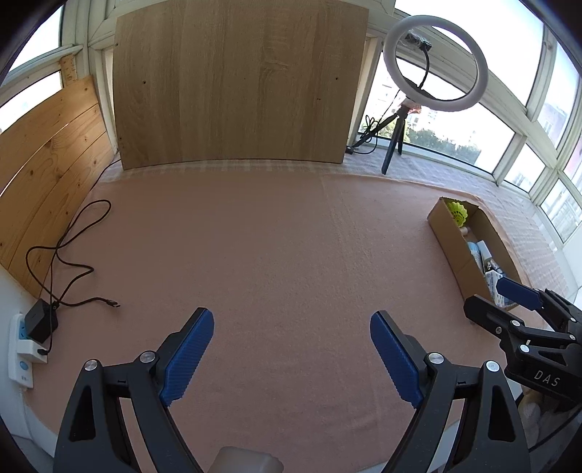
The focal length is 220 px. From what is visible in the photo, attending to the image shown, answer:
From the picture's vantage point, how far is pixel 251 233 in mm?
341

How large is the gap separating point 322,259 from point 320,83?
36.3cm

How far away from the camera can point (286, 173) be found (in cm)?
45.2

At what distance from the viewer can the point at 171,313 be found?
9.69 inches

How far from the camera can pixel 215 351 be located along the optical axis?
9.03 inches

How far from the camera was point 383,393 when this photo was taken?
21.6 centimetres

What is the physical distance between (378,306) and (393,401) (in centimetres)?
13.5

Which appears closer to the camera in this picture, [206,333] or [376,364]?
[206,333]

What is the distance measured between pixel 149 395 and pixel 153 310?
0.790 feet

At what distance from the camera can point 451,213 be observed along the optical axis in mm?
381

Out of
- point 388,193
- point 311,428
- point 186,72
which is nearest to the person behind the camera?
point 311,428

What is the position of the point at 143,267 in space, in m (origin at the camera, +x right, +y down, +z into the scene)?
(-0.220, 0.028, 0.277)

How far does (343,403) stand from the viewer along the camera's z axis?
20.8 cm

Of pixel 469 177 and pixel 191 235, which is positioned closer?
pixel 191 235

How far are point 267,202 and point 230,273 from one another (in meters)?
0.152

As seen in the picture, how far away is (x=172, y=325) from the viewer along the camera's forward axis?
0.237m

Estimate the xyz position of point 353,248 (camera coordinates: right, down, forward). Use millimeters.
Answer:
(97, 0, 349)
